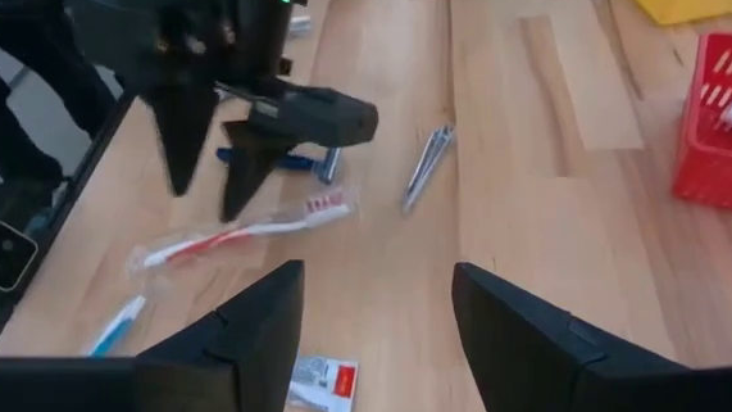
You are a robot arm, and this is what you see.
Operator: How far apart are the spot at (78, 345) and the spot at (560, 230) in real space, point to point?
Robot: Approximately 339 mm.
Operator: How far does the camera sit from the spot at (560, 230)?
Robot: Roughly 281 mm from the viewpoint.
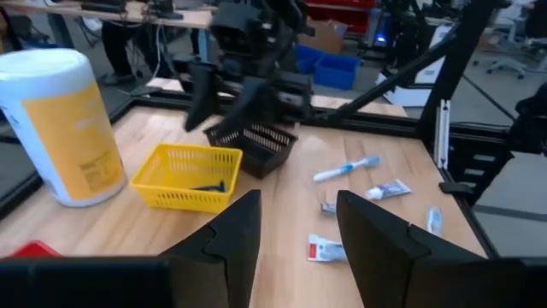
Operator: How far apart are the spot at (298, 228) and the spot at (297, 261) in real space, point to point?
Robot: Approximately 57 mm.
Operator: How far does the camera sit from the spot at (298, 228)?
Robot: Roughly 427 mm from the viewpoint.
